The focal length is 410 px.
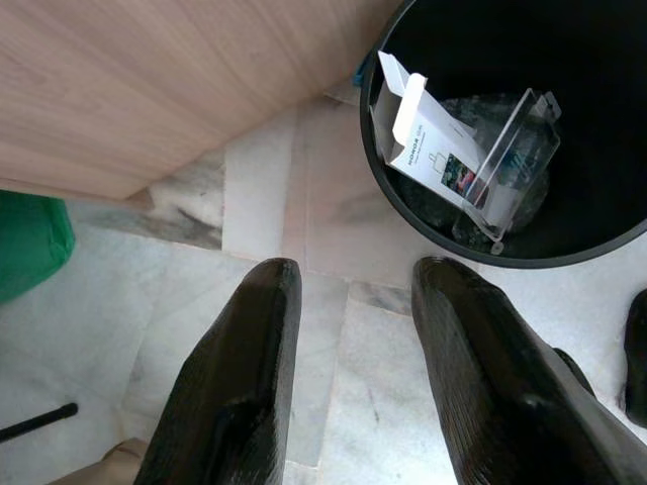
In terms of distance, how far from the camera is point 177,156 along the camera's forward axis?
2.082 ft

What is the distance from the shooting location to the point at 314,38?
486mm

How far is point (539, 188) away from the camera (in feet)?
1.76

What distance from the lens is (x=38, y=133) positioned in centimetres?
42.6

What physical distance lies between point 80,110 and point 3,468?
2.756 ft

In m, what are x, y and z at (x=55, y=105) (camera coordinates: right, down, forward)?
(-0.266, -0.130, 0.395)

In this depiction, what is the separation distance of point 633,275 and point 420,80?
460 millimetres

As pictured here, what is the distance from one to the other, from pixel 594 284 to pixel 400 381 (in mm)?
315

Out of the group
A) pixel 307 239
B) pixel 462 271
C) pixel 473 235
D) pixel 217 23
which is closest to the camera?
pixel 462 271

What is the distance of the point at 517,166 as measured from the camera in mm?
525

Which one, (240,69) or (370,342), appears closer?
(240,69)

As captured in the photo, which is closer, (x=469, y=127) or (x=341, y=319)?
(x=469, y=127)

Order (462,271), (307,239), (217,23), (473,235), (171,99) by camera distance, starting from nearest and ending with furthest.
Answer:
(462,271), (217,23), (171,99), (473,235), (307,239)

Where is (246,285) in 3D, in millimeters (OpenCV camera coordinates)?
(-16, 9, 80)

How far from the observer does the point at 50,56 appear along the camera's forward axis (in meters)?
0.34

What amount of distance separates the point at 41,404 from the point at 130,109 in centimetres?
70.4

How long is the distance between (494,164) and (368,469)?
0.50m

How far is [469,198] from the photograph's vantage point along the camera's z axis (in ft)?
1.63

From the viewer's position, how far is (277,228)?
70.6 cm

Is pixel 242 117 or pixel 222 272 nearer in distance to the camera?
pixel 242 117

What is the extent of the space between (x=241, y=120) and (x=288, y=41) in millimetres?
175

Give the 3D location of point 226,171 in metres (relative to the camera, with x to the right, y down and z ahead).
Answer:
(-0.179, -0.121, 0.719)

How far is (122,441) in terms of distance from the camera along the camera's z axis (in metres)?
0.77
